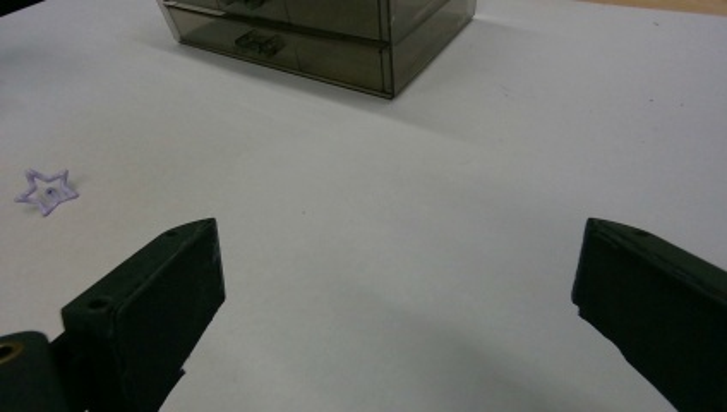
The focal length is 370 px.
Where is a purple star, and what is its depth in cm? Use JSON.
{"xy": [59, 193], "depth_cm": 21.9}
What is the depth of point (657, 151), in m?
0.19
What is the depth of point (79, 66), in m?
0.34
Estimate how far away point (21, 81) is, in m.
0.33
